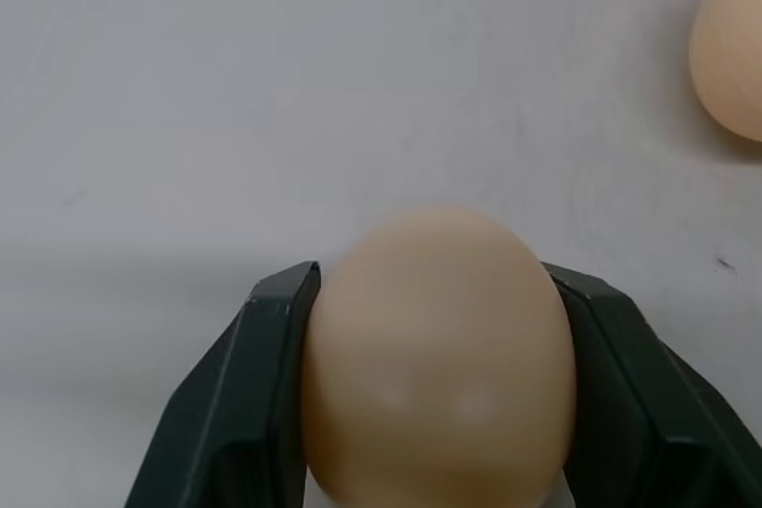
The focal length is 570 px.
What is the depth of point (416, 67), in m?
0.127
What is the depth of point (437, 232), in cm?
8.0
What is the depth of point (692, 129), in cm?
11.7
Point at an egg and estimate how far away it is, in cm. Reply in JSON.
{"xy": [440, 359], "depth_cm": 6.8}
